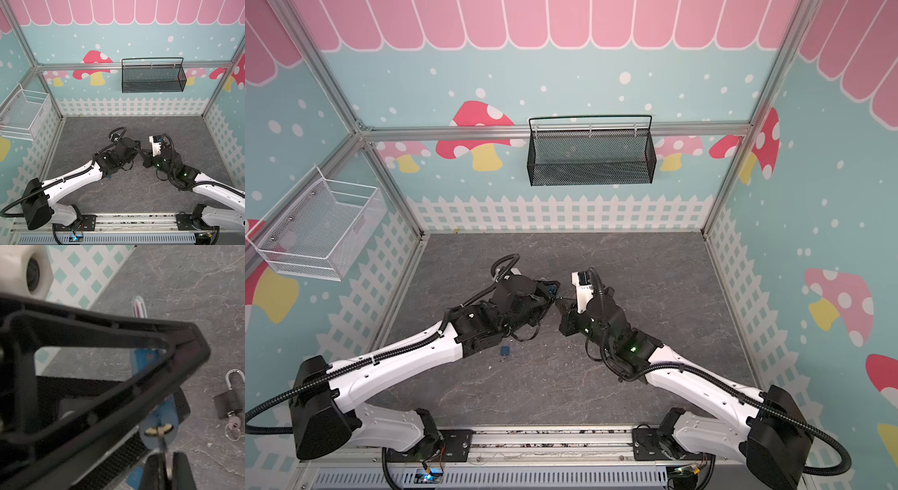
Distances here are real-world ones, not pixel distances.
(1) How far is point (240, 474) to point (66, 286)?
Solution: 61.5 centimetres
(2) I'm trying to tell which is farther from the camera, point (66, 286) or point (183, 354).
Solution: Point (66, 286)
(3) Depth check: is point (204, 274) in front of point (117, 455) from the camera's point of view? Write 1 for yes and 0 for no.
Solution: 0
(4) How far back from the lens is point (240, 474)?
Solution: 29.9 centimetres
(5) How far back from the lens is point (194, 334)?
Solution: 9.6 centimetres
